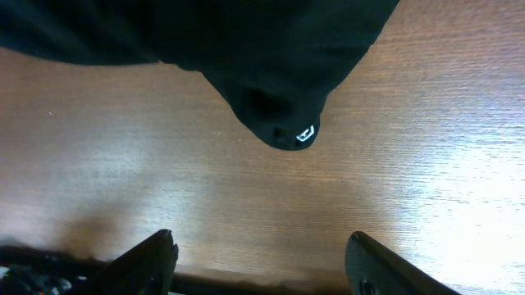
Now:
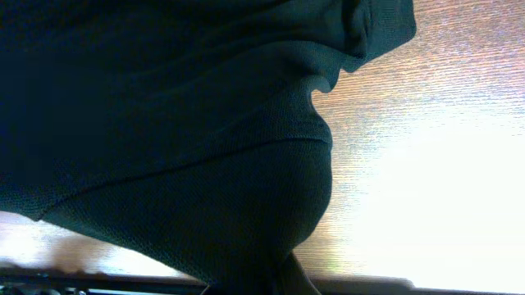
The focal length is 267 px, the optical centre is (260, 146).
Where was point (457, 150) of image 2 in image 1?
out of view
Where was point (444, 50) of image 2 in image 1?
out of view
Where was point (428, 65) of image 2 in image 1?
out of view
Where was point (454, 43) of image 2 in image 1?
out of view
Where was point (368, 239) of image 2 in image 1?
[456, 259]
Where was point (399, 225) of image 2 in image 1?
[508, 247]
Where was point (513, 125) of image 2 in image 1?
out of view
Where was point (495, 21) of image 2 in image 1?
out of view
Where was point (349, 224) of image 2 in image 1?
[433, 239]
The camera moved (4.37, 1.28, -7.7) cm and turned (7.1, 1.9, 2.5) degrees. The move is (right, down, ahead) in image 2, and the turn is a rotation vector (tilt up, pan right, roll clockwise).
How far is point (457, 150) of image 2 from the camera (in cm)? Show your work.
Match in image 1: out of view, so can't triangulate
Depth ~ 25.0 cm
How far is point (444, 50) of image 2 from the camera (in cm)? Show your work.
Match in image 1: out of view, so can't triangulate
Depth ~ 23.3 cm
